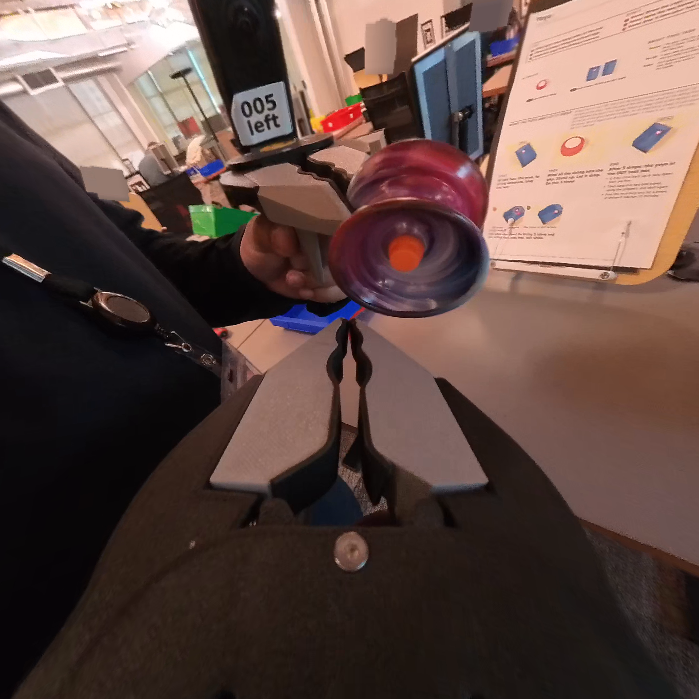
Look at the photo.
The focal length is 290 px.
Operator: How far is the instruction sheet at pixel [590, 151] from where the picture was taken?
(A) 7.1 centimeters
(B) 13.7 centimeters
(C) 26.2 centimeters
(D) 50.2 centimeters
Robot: D
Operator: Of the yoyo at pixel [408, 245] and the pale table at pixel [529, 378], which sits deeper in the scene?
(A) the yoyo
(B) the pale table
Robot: B
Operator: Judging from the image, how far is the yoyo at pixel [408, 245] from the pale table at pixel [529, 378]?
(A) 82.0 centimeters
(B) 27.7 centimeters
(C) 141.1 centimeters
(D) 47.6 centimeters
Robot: D
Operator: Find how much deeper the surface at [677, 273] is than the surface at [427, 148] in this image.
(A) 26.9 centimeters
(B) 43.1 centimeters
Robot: B
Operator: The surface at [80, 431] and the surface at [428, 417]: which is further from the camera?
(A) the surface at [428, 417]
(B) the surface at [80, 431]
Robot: B
